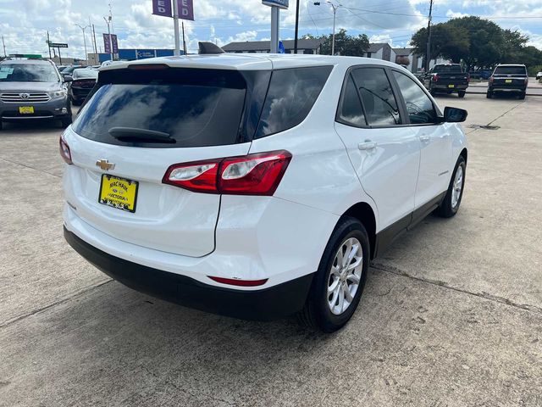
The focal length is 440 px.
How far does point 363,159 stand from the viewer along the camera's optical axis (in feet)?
9.16

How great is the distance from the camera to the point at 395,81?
358 cm

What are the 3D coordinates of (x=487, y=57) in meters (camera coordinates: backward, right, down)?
(-76.12, 37.02, -24.99)

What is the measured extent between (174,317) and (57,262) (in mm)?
1448

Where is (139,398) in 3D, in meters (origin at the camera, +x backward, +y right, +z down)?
(-2.29, -0.68, 1.01)

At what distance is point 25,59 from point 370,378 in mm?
12955

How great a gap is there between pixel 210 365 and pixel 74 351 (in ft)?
2.75

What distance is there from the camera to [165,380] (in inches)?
95.7

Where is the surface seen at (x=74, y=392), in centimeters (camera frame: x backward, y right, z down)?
(-234, -104, 99)

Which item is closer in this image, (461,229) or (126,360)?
(126,360)

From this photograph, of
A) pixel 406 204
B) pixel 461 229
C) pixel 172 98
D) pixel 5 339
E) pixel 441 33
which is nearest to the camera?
pixel 172 98

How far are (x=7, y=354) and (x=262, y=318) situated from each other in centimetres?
160

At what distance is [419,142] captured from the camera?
3643 mm

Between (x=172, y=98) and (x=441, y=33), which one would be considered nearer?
(x=172, y=98)

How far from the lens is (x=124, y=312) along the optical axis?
310 cm

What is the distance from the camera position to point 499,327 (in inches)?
114

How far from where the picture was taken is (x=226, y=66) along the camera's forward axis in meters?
2.27

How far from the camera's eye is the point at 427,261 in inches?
154

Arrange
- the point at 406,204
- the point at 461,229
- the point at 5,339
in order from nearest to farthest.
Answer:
1. the point at 5,339
2. the point at 406,204
3. the point at 461,229

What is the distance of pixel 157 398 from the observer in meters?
2.29

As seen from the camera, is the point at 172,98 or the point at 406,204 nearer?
the point at 172,98

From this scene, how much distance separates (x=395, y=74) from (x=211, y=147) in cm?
217

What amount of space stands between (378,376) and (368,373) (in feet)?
0.17
